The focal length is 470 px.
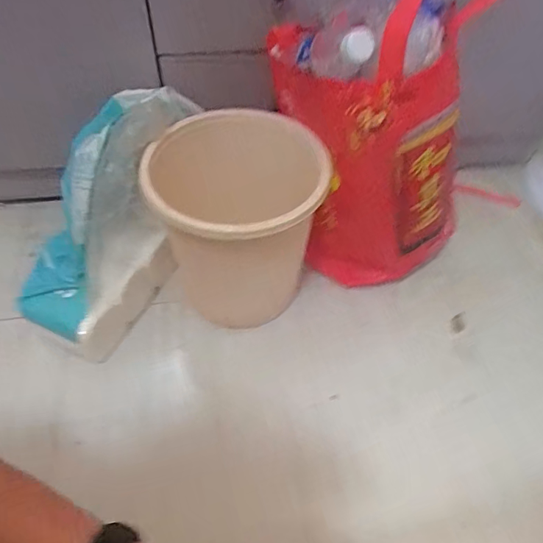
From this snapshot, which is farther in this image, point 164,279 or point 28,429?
point 164,279

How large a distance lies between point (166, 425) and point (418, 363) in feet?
1.238

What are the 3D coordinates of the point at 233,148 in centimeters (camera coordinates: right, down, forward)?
(-5.4, -17.5, 67.2)

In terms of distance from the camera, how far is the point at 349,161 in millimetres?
589

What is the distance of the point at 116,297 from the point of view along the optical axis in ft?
2.244

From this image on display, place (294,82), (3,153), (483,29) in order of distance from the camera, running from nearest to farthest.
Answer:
(294,82) < (3,153) < (483,29)

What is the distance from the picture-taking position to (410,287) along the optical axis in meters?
0.771

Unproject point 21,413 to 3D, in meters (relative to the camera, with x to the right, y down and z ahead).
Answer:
(-0.344, 0.195, 0.652)

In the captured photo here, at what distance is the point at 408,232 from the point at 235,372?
1.074 ft

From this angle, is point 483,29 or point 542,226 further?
point 542,226

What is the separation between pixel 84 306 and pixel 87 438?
181 millimetres

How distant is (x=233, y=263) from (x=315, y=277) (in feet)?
0.435

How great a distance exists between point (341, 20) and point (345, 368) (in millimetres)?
456

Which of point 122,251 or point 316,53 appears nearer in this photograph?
point 316,53

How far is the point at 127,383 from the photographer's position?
68.2 cm

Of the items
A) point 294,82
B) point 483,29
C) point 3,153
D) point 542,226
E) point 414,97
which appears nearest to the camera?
point 414,97

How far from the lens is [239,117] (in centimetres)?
62.6

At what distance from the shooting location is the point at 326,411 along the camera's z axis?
26.51 inches

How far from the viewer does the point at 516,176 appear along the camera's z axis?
0.956 metres

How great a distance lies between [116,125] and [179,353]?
33.1 centimetres

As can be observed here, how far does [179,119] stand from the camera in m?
0.611

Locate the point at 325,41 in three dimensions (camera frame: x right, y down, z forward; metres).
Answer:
(0.062, -0.263, 0.541)

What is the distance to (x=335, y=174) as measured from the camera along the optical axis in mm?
620
